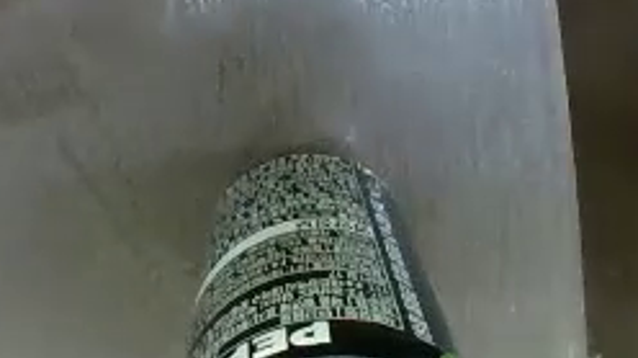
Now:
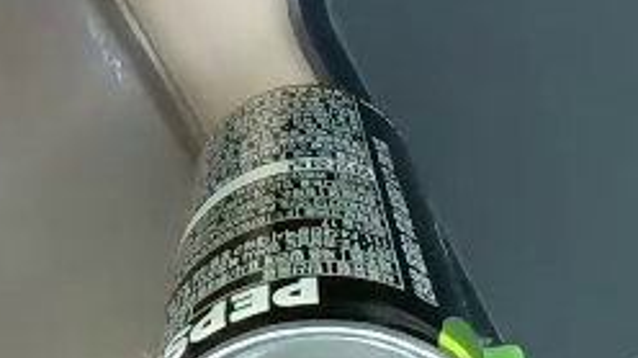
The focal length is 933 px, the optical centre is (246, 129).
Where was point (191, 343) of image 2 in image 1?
moved
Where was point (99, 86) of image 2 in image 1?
[514, 176]
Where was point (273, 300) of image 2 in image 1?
moved
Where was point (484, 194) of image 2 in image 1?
out of view
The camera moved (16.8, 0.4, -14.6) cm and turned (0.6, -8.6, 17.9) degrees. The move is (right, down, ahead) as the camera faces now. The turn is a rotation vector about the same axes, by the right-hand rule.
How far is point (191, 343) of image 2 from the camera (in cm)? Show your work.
Same point in image 1: it moved, so can't triangulate
Estimated depth ≈ 12.7 cm
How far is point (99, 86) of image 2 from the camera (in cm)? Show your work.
Same point in image 1: (514, 176)
Lens distortion: too large to triangulate
Estimated depth ≈ 37.7 cm
